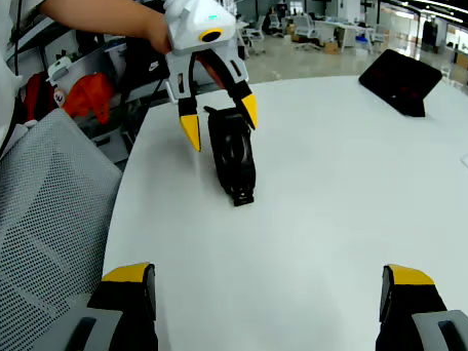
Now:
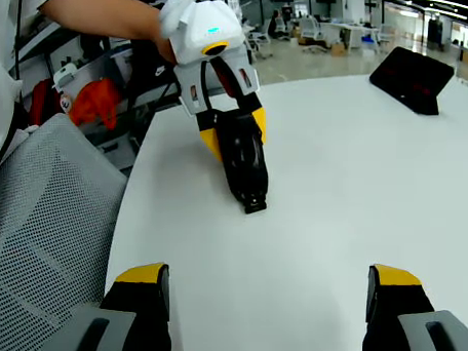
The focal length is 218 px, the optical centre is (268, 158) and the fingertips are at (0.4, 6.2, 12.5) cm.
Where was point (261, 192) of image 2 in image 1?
[249, 186]
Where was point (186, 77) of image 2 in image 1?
[177, 66]
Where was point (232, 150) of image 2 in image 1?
[222, 146]
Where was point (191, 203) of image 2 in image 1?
[182, 198]
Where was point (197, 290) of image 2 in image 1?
[187, 282]
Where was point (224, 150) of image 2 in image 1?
[215, 146]
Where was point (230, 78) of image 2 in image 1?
[221, 70]
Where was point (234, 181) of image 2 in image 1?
[224, 175]
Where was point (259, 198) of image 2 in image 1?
[247, 192]
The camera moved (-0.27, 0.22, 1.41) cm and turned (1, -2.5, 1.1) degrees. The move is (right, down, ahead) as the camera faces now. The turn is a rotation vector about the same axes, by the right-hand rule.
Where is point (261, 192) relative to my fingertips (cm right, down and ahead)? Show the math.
Same point in image 1: (249, 186)
Lens distortion: small
Corrected for the turn = (249, 186) rotated by (-1, 2.5, -1.1) degrees = (259, 190)
Disparity in x = 259 - 261 = -2 px, too small to triangulate
Estimated depth ≈ 23.8 cm
Right of the camera = (x - centre x) × depth / focal length = (261 - 268) × 23.8 / 218 = -0.8 cm
Down from the camera = (y - centre y) × depth / focal length = (192 - 158) × 23.8 / 218 = 3.7 cm
Offset = (right, down, depth) - fingertips = (-0.8, 3.7, 23.8) - (0.4, 6.2, 12.5) = (-1.2, -2.5, 11.3) cm
Would closing now pinch that exact spot? no
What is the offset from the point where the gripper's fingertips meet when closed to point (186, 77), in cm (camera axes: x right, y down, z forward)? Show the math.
Same point in image 1: (177, 66)
Lens distortion: too large to triangulate
Estimated depth ≈ 23.4 cm
Right of the camera ≈ -9.8 cm
Down from the camera ≈ -9.7 cm
Offset = (right, down, depth) - fingertips = (-9.8, -9.7, 23.4) - (0.4, 6.2, 12.5) = (-10.2, -15.9, 10.9) cm
Would closing now pinch that exact spot? no
